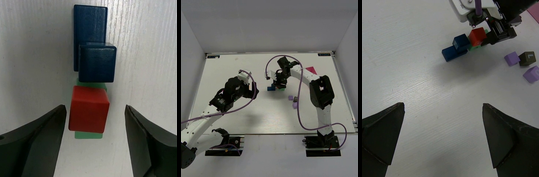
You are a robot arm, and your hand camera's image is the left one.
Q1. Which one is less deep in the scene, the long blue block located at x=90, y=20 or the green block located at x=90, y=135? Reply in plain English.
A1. The long blue block sits closer.

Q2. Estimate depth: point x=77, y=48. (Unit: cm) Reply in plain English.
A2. That's 15.7 centimeters.

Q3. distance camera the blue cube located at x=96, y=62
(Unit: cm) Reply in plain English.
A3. Somewhere near 13.2 centimeters.

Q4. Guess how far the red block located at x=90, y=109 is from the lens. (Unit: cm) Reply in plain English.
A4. Somewhere near 12.9 centimeters.

